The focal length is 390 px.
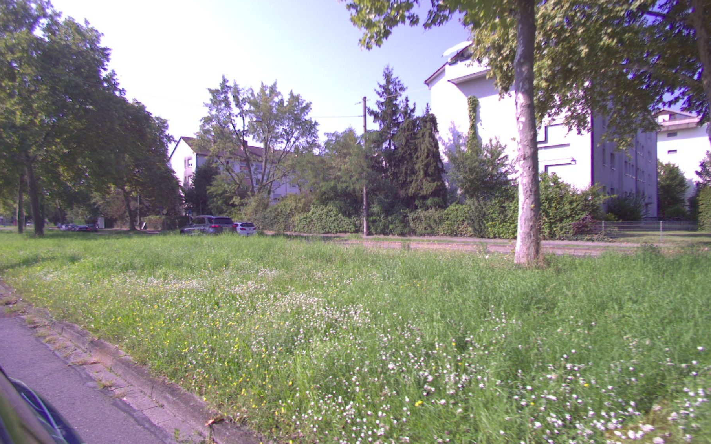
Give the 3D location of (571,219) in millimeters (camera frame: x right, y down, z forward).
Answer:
(12302, -122, 22246)

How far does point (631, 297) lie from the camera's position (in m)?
4.39

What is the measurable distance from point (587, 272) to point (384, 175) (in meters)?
27.4

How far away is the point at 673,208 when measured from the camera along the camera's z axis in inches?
2362

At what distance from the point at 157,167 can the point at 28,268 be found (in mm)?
58196

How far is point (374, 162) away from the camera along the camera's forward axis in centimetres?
3127

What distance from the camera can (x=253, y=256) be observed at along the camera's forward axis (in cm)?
1073

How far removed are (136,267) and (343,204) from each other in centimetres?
2631

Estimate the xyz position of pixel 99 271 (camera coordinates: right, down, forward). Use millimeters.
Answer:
(-5254, 995, 8077)

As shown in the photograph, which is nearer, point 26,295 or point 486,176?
point 26,295

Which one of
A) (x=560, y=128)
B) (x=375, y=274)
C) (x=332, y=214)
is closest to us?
(x=375, y=274)

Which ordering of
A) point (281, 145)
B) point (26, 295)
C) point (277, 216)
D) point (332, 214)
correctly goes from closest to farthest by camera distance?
point (26, 295) → point (332, 214) → point (277, 216) → point (281, 145)

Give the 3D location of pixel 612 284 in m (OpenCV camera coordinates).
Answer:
(3.35, 0.80, 5.09)

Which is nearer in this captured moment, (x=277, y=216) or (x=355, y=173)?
(x=355, y=173)

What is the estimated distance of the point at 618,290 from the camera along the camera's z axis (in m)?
4.74

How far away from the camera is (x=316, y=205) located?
1479 inches

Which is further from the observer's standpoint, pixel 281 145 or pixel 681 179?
pixel 681 179

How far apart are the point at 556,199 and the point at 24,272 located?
954 inches

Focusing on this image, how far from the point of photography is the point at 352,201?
33946mm

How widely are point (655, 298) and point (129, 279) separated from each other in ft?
26.9

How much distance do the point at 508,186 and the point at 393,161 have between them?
9.34m

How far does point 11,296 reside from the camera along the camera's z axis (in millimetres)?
8083

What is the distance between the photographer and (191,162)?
65896 mm
